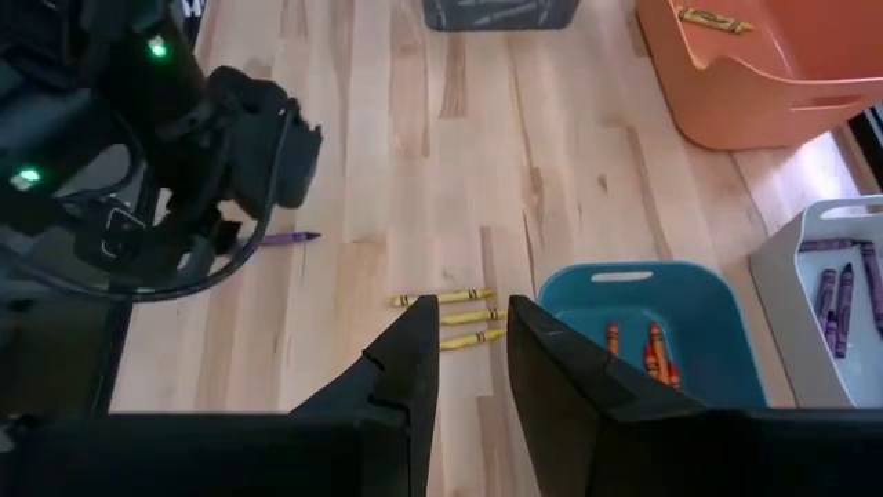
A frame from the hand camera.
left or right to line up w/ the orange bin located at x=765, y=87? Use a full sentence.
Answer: Measured against the claw, the orange bin located at x=765, y=87 lies right.
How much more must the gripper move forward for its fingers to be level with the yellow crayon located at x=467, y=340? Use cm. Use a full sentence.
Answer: Moving straight along its axis, the tool tip reaches the level of the yellow crayon located at x=467, y=340 after 23.7 cm.
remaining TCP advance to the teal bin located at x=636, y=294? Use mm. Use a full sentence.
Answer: The gripper's remaining advance to be level with the teal bin located at x=636, y=294 is 236 mm.
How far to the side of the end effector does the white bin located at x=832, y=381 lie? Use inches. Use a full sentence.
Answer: For the fingers to line up with the white bin located at x=832, y=381, the hand should shift 11.0 in to the right.
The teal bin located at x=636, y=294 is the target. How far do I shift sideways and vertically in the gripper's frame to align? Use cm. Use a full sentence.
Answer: To center the teal bin located at x=636, y=294 on the tool axis, the gripper moves 15.3 cm to the right and 11.2 cm down.
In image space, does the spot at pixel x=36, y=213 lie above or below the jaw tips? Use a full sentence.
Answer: The spot at pixel x=36, y=213 appears above the jaw tips in the frame.
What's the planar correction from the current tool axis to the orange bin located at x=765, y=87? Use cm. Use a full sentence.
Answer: In the gripper frame, pointing the fingers straight at the orange bin located at x=765, y=87 calls for a shift of 25.3 cm to the right and 4.9 cm up.
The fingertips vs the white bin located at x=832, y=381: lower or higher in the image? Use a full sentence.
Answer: The fingertips are higher in the image.
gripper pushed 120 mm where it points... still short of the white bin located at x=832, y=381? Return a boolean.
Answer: True
